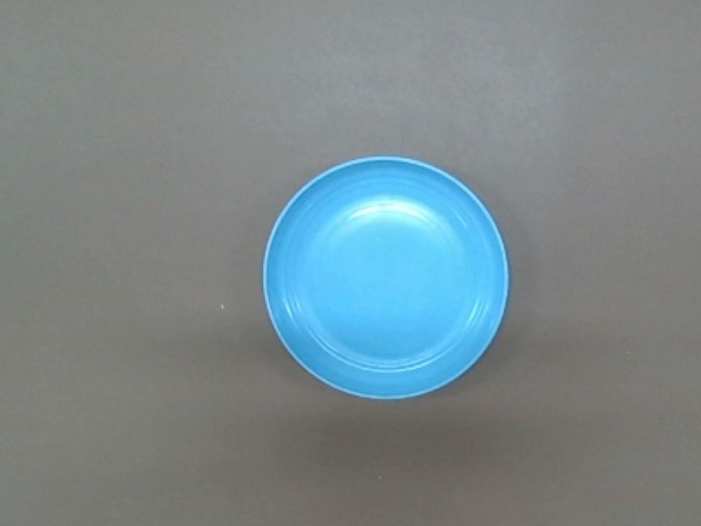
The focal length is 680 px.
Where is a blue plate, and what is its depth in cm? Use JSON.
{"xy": [384, 272], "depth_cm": 55.9}
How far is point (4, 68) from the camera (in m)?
0.536
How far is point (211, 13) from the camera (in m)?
0.530
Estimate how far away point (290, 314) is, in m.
0.553
